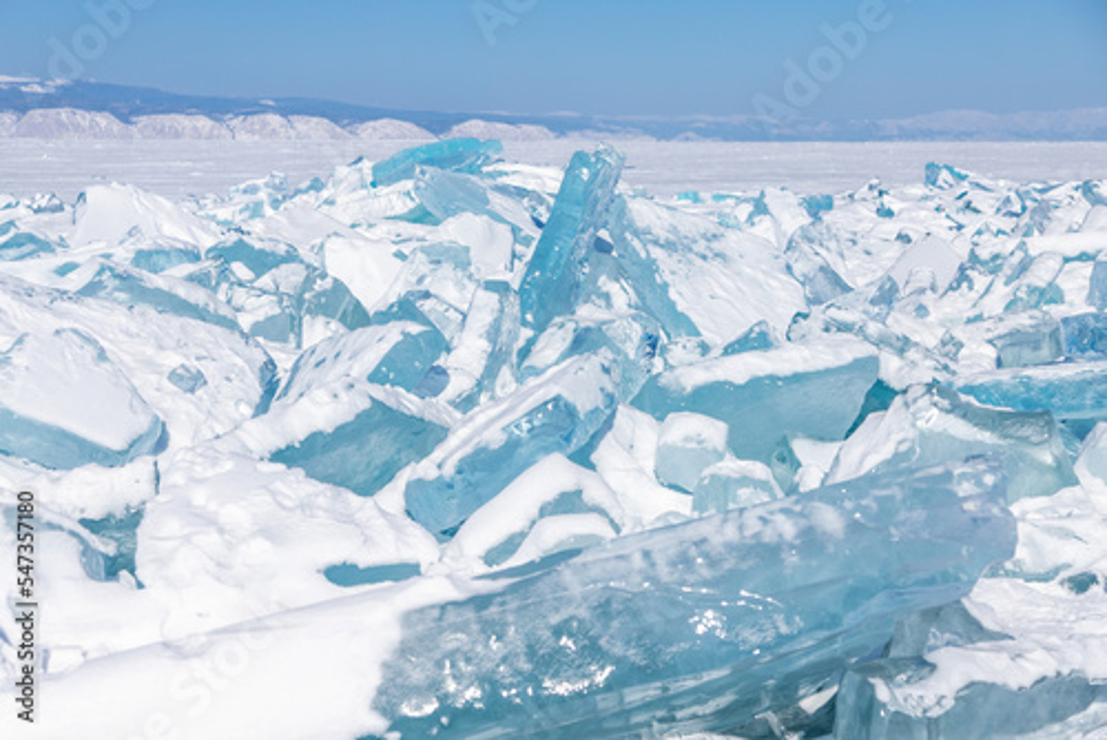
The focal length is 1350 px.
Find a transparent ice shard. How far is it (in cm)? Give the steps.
Position in the image: (955, 439)
Edge pixels: (855, 433), (1066, 453)
Size in the image = √((1066 − 855)² + (453 − 433)²) = 212 px
Real size ≈ 75.0 cm
Depth = focal length × real size / size in the image = 1350 × 75.0 / 212 = 477.6 cm
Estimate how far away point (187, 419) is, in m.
6.14
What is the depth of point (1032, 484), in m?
4.89
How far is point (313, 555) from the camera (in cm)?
435.7
